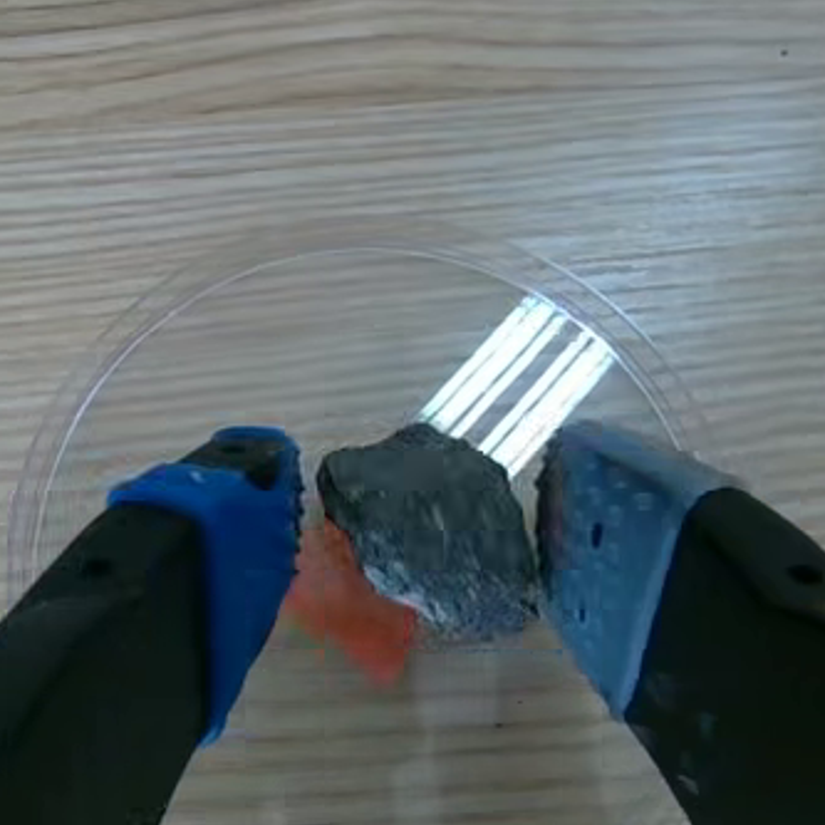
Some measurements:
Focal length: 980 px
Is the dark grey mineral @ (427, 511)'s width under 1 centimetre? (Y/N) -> N.
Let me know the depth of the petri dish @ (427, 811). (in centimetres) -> About 12.5 centimetres.
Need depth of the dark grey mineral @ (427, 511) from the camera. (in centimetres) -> About 13.2 centimetres.
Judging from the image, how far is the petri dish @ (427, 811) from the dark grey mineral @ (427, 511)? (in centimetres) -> About 3.9 centimetres.
